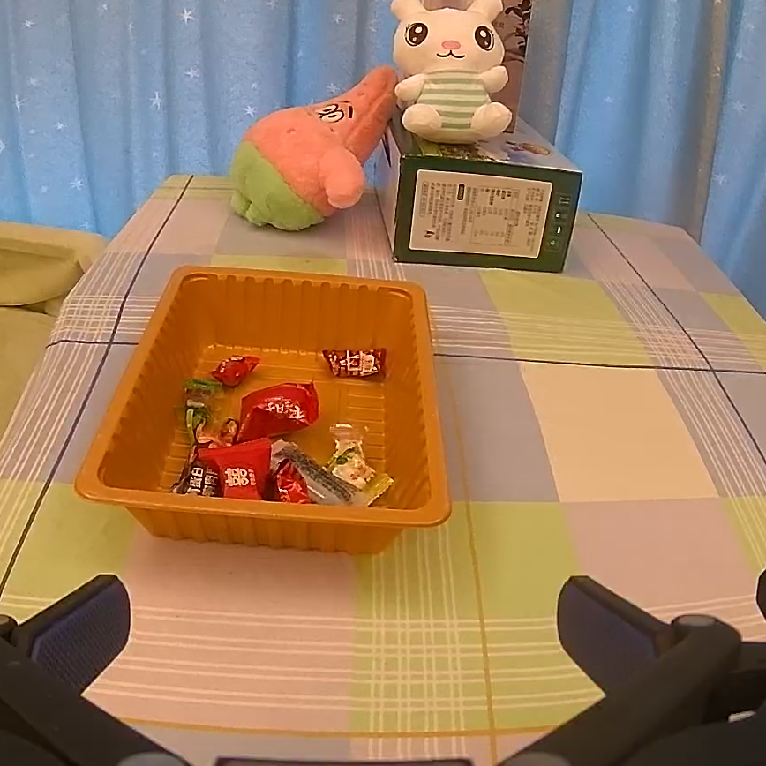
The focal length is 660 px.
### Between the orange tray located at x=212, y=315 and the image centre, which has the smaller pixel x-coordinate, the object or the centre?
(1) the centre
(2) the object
2

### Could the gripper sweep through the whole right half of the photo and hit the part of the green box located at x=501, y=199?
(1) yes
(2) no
1

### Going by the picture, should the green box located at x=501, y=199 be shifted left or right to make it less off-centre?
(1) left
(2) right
1

